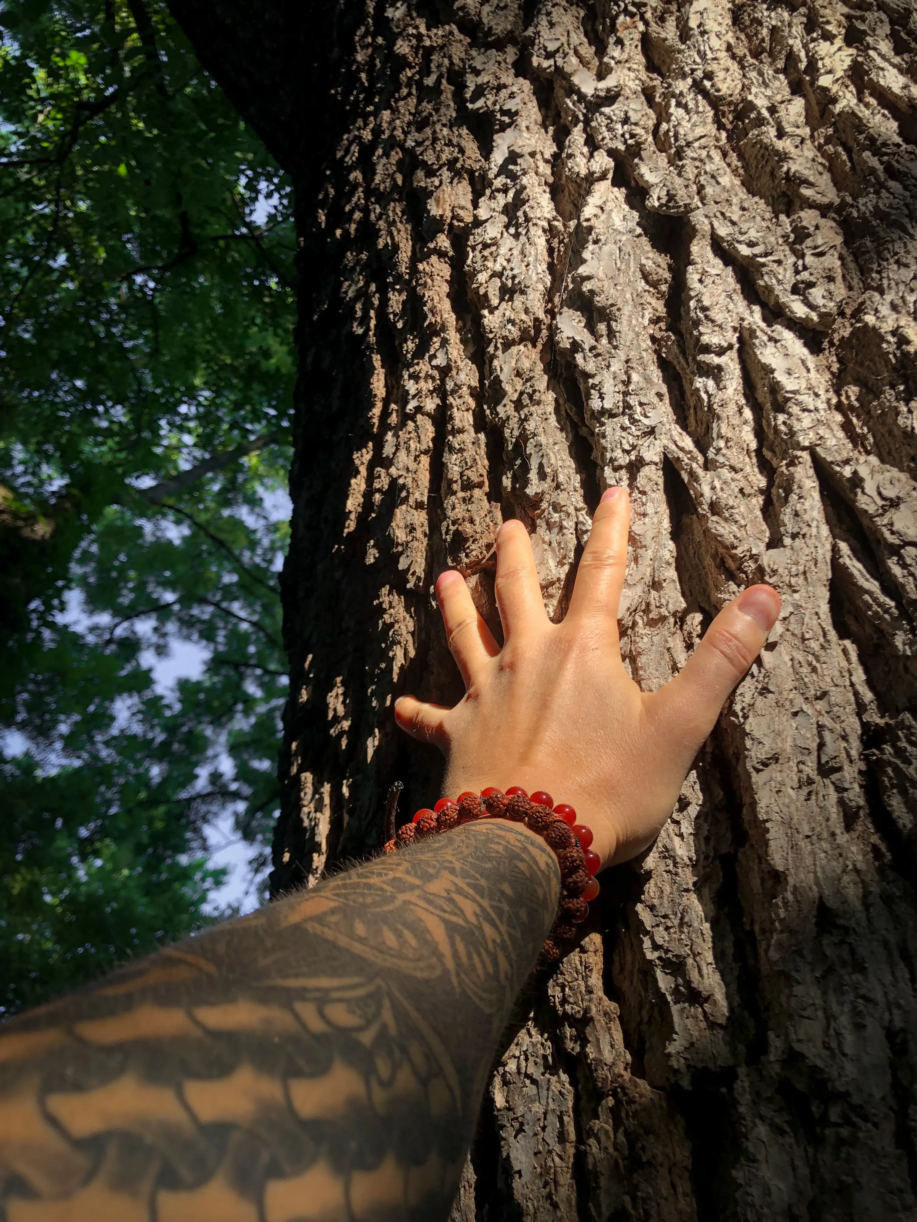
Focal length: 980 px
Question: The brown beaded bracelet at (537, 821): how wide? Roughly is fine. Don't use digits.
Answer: eight centimetres

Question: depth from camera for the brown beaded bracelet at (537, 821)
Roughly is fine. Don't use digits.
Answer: thirty-three centimetres

